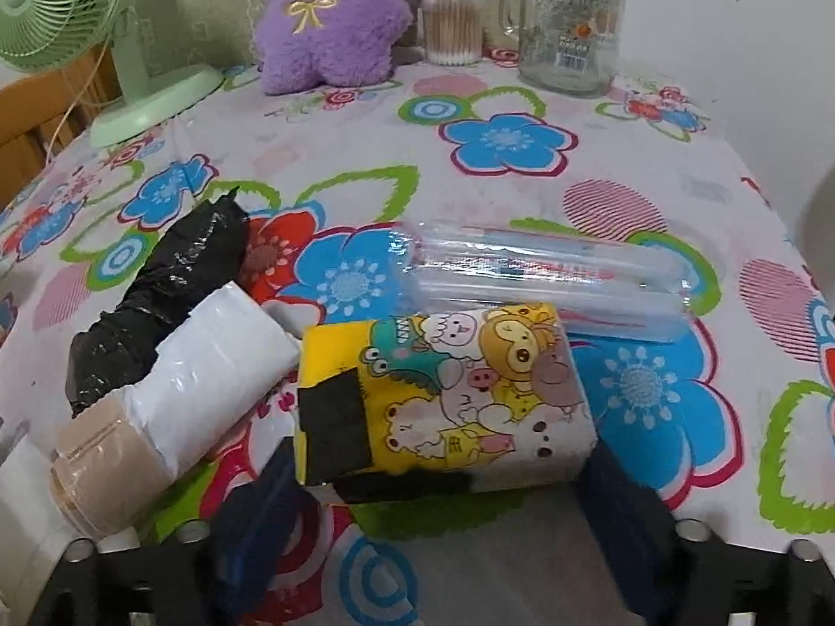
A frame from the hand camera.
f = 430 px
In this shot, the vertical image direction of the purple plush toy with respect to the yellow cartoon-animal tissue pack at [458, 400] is up.
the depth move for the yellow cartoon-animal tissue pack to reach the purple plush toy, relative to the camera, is farther
